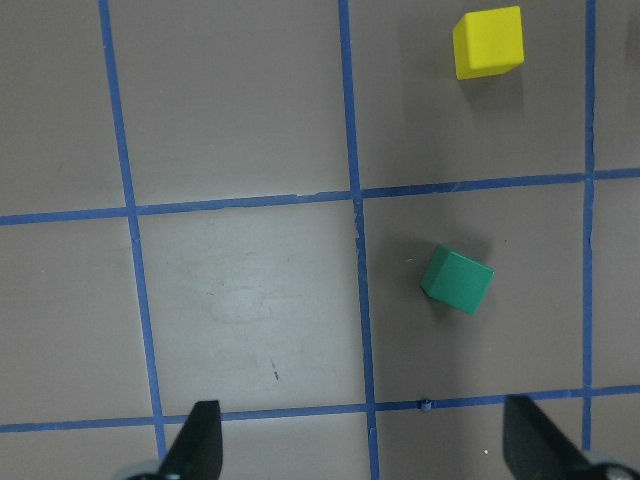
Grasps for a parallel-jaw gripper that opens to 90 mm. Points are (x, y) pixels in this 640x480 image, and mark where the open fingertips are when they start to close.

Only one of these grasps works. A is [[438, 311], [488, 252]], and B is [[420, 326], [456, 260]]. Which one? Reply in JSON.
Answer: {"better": "A", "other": "finger_hits_object"}

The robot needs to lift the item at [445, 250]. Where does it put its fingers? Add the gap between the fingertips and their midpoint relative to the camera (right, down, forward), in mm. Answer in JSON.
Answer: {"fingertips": [[436, 308], [476, 246]], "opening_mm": 76, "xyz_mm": [138, 37, 477]}

